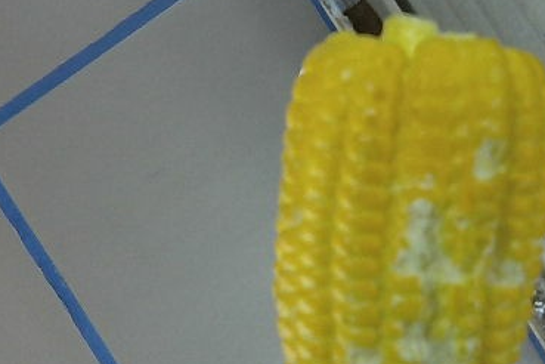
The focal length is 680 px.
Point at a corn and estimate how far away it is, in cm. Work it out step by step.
Location: (420, 141)
Endpoints: (276, 261), (534, 285)
Apparent size = sqrt((534 - 276)**2 + (285 - 261)**2) = 259 px
True size ~ 4.6 cm
Distance from the camera = focal length * true size / apparent size = 680 * 4.6 / 259 = 12.1 cm
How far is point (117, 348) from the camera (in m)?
0.445
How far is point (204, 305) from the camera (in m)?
0.436
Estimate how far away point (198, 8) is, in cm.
42.2
